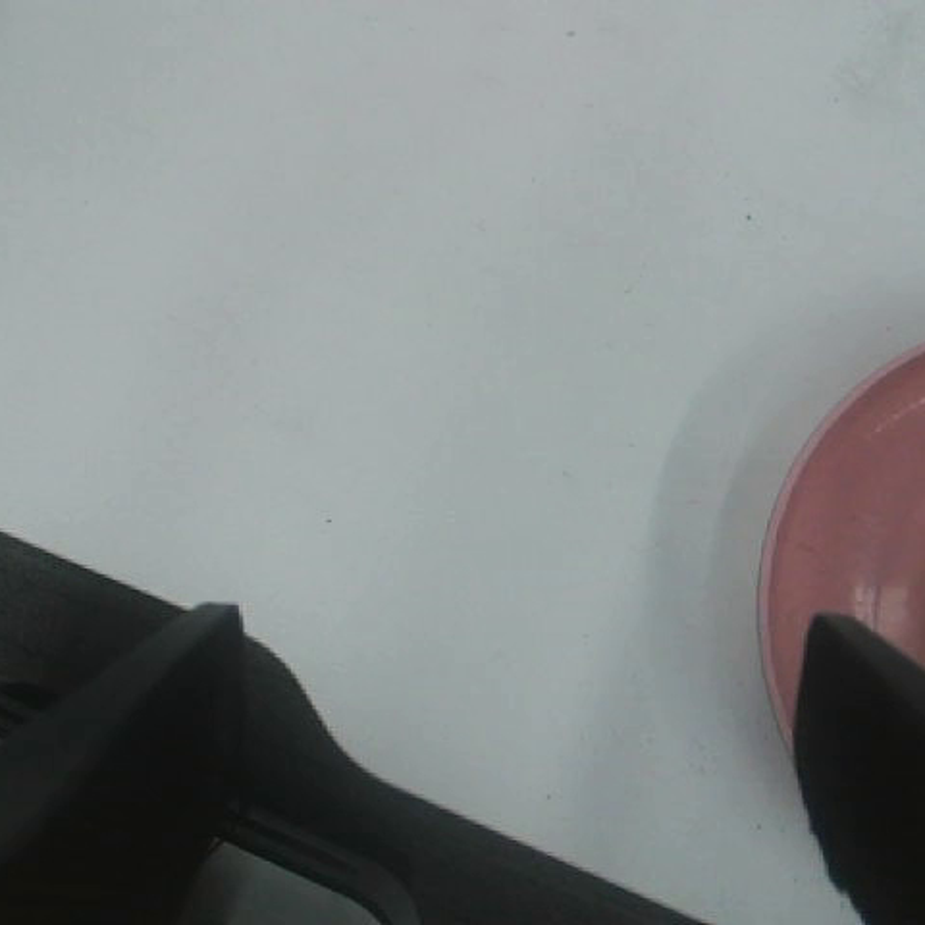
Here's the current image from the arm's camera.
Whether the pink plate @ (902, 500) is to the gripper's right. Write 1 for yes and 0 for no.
1
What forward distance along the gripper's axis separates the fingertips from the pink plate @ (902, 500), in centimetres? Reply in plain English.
Along where the gripper points, the separation between its tips and the pink plate @ (902, 500) is 18.2 centimetres.
